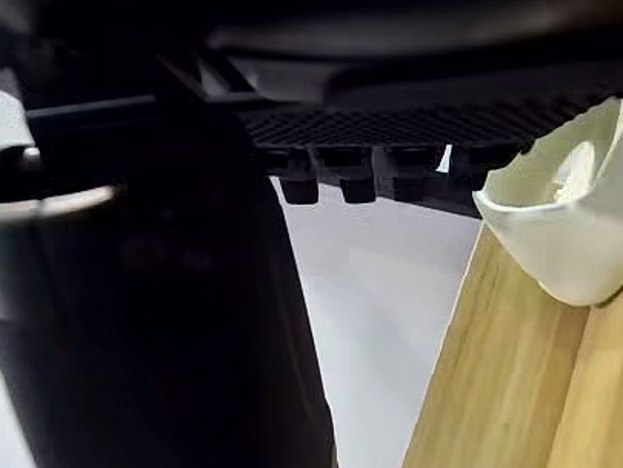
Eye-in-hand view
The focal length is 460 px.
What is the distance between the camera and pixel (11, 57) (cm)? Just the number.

5.8

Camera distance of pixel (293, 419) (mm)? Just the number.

63

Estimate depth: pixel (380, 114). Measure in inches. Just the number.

2.8

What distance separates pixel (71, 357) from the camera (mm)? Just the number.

48

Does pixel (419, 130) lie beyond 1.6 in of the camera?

yes

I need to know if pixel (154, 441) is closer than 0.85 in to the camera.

no

